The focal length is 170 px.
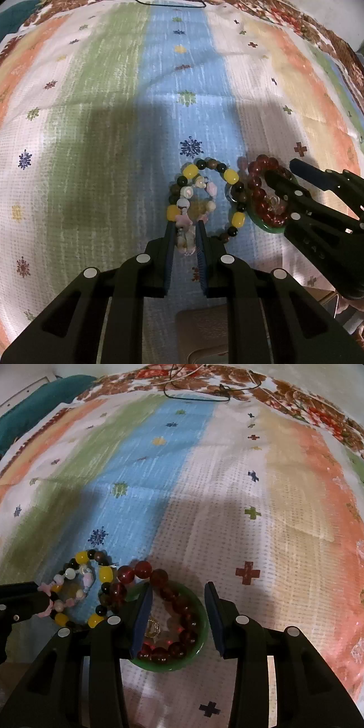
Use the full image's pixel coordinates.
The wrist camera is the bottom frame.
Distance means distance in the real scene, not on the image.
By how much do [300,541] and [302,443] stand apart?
0.847 feet

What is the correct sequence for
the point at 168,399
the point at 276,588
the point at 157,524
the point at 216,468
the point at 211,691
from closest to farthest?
the point at 211,691
the point at 276,588
the point at 157,524
the point at 216,468
the point at 168,399

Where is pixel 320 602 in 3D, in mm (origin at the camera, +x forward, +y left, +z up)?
(117, -132, -54)

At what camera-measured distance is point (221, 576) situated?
5.22 inches

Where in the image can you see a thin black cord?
(194, 399)

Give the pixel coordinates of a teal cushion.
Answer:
[22,419]

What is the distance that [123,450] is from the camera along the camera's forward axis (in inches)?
8.43

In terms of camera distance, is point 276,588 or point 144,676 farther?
point 276,588

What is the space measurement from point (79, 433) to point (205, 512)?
1.098 feet

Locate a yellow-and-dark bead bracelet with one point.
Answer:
[106, 574]

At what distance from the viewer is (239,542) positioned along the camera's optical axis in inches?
5.68

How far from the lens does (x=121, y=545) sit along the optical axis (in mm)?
149

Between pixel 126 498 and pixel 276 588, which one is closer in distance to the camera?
pixel 276 588

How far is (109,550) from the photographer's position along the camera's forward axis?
0.148 meters

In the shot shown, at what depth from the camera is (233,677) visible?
9.7 cm

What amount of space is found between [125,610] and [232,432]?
0.958 feet

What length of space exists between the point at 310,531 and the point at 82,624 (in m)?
0.242

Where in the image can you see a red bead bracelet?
[182, 610]

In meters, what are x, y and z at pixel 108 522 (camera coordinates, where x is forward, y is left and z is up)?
(0.162, 0.074, 0.025)

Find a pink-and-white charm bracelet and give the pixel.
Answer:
[70,585]

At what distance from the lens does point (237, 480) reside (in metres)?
0.175

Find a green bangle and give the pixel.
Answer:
(202, 635)

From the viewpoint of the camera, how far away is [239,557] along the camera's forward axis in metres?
0.138
